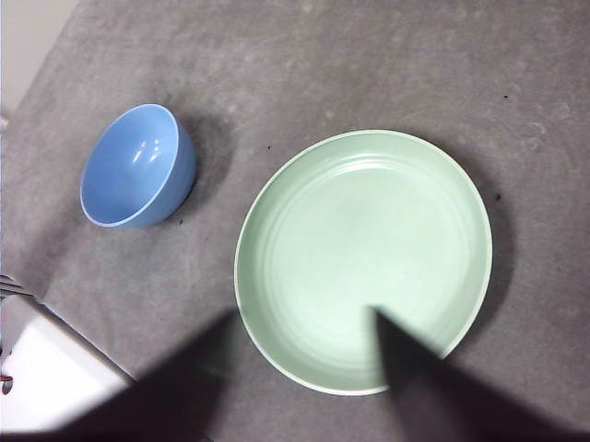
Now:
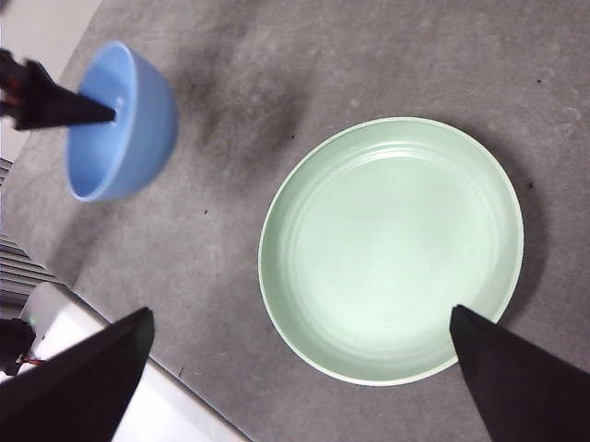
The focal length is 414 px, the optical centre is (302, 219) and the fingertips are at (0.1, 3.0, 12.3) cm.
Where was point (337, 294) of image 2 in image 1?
[313, 303]
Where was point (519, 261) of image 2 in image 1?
[488, 270]
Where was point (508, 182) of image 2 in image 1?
[477, 194]
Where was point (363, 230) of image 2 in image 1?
[338, 240]
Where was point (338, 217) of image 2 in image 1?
[314, 227]
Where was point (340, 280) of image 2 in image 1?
[315, 289]
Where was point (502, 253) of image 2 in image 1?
[472, 262]
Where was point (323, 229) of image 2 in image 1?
[299, 239]
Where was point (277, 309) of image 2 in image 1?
[253, 320]
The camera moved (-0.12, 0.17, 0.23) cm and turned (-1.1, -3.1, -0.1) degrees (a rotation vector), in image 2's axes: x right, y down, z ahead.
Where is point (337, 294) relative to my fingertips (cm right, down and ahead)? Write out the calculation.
Match in image 1: (313, 303)
Lens distortion: small
With the camera's turn undone = (313, 303) rotated by (1.1, 3.1, 0.1) degrees = (335, 295)
Parallax in x = 335 - 337 = -2 px, too small to triangulate
Depth ≈ 32.6 cm
Right of the camera = (x - centre x) × depth / focal length = (337 - 302) × 32.6 / 414 = 2.8 cm
Down from the camera = (y - centre y) × depth / focal length = (294 - 219) × 32.6 / 414 = 5.9 cm
Offset = (right, down, depth) - fingertips = (2.8, 5.9, 32.6) - (0.1, 3.0, 12.3) = (2.7, 2.9, 20.3) cm
Would closing now pinch that exact spot? no
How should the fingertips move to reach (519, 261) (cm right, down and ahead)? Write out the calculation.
Match in image 1: (488, 270)
Lens distortion: small
With the camera's turn undone = (488, 270) rotated by (1.1, 3.1, 0.1) degrees = (515, 264)
Parallax in x = 515 - 519 = -4 px, too small to triangulate
Depth ≈ 25.1 cm
Right of the camera ≈ 13.0 cm
Down from the camera ≈ 2.5 cm
Offset = (right, down, depth) - fingertips = (13.0, 2.5, 25.1) - (0.1, 3.0, 12.3) = (12.9, -0.5, 12.8) cm
Would closing now pinch that exact spot? no
